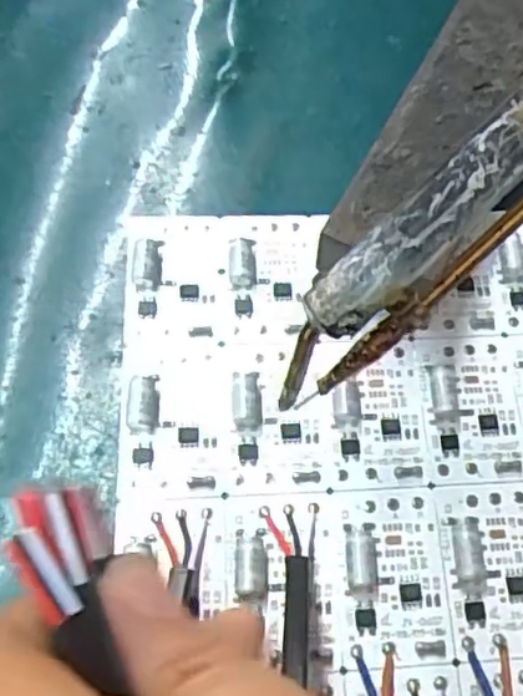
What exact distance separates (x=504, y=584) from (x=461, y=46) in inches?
5.83

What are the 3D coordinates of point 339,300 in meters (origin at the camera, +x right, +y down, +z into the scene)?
(0.016, -0.010, 0.154)

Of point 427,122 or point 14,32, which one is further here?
point 14,32

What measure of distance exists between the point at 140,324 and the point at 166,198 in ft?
0.134

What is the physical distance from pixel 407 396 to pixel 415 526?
3.3cm

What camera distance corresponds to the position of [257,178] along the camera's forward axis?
22.6cm

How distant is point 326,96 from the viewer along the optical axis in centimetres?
24.0

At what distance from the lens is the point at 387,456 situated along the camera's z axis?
0.635 ft

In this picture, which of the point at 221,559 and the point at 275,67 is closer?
the point at 221,559

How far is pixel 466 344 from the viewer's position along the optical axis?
20.5 cm

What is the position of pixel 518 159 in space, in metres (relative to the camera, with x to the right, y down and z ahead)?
(0.048, -0.035, 0.138)

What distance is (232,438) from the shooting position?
0.638ft

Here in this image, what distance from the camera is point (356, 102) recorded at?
9.46 inches

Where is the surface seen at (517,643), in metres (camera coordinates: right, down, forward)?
(0.059, 0.067, 0.176)

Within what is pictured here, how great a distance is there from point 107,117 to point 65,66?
0.026m

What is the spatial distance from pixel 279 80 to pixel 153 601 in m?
0.170

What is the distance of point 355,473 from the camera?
0.629 ft

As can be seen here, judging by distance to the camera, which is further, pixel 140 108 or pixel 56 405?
pixel 140 108

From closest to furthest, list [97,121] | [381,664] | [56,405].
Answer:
[381,664]
[56,405]
[97,121]

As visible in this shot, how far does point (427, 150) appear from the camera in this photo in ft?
0.658

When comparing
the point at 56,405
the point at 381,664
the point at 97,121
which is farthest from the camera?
the point at 97,121

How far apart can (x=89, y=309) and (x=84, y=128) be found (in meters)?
0.060

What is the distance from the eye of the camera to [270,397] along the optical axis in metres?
0.199
